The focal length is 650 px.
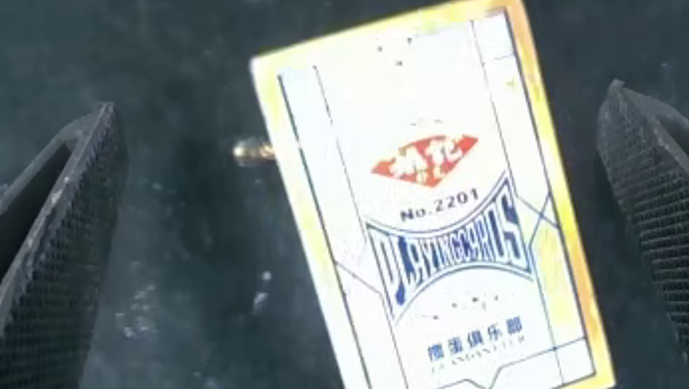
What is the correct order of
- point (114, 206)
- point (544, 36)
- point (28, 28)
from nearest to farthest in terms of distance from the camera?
point (114, 206), point (28, 28), point (544, 36)

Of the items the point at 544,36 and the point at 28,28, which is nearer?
the point at 28,28

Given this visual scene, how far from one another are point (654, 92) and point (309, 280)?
9.9cm

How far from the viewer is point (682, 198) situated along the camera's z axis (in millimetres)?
97

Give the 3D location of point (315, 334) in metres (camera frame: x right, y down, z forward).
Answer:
(-0.007, 0.034, 0.160)

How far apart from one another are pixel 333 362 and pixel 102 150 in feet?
0.265

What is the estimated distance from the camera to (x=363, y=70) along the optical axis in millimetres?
136

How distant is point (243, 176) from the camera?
0.496 feet

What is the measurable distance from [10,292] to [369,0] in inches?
4.09

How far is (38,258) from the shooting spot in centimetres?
8.4

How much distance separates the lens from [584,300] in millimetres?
153

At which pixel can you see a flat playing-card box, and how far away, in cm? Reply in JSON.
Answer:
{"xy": [437, 216], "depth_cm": 14.4}

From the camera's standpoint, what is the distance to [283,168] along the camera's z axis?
0.136 m

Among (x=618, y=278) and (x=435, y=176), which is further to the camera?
(x=618, y=278)

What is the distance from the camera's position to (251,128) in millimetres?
150

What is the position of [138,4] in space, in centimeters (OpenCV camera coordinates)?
(-4.7, -4.3, 14.1)

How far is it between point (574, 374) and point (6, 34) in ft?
0.494

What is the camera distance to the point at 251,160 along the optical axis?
5.94 inches
